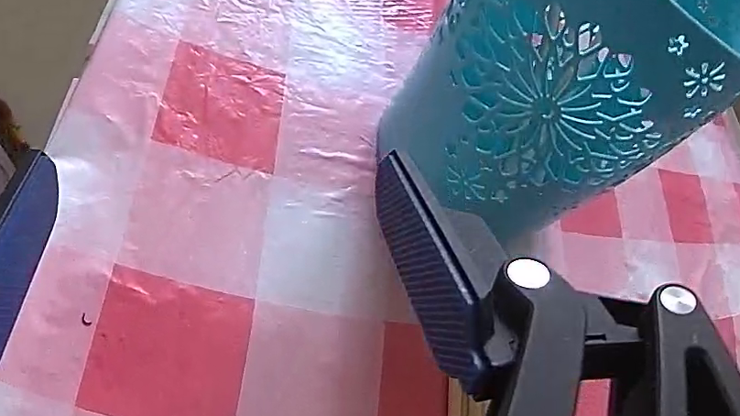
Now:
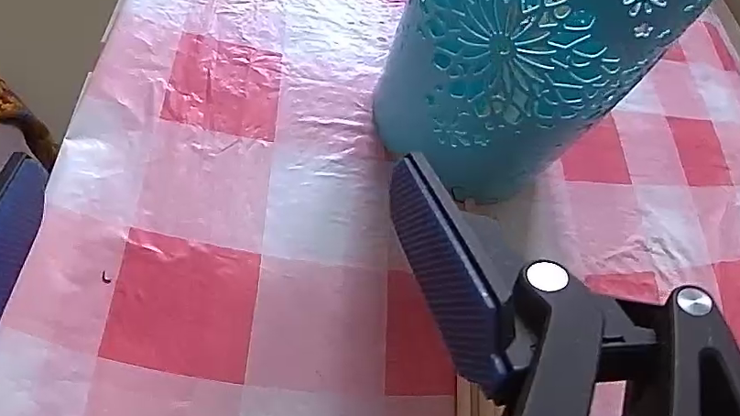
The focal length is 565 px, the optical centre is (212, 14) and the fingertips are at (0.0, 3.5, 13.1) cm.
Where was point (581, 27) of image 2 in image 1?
[634, 102]
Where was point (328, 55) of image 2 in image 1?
[332, 79]
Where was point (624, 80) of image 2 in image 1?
[657, 152]
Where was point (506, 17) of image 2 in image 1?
[557, 81]
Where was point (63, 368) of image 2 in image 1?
out of view
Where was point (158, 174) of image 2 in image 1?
[147, 204]
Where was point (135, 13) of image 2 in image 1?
[129, 15]
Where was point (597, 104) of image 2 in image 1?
[625, 173]
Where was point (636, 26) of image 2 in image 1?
[688, 106]
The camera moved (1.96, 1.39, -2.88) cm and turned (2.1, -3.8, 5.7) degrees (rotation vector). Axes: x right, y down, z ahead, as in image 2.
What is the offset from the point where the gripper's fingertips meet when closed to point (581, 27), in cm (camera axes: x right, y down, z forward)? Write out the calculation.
Same point in image 1: (634, 102)
Lens distortion: too large to triangulate
Estimated depth: about 15.3 cm
Right of the camera: about 11.8 cm
Down from the camera: about 0.4 cm
From the fingertips = (right, down, depth) - fingertips = (11.8, 0.4, 15.3) - (0.0, 3.5, 13.1) = (11.8, -3.1, 2.2) cm
Between the fingers? no
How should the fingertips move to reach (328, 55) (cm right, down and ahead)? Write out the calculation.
Same point in image 1: (332, 79)
Lens distortion: small
Corrected for the turn = (332, 79) rotated by (-2.1, 3.8, -5.7) degrees = (379, 87)
Disparity in x = 379 - 328 = 51 px
Pixels from centre = 379 - 212 = 167 px
Depth = (focal length * move right - pixels from centre * move ahead) / disparity = (565 * 1.96 - 167 * (-2.88)) / 51 = (1107.4 - (-480.96)) / 51 = 1588.36 / 51 = 31.1 cm
Right of the camera = (x - centre x) * depth / focal length = (328 - 212) * 31.1 / 565 = 6.4 cm
Down from the camera = (y - centre y) * depth / focal length = (55 - 14) * 31.1 / 565 = 2.3 cm
From the fingertips = (right, down, depth) - fingertips = (6.4, 2.3, 31.1) - (0.0, 3.5, 13.1) = (6.4, -1.2, 18.0) cm
Between the fingers? no
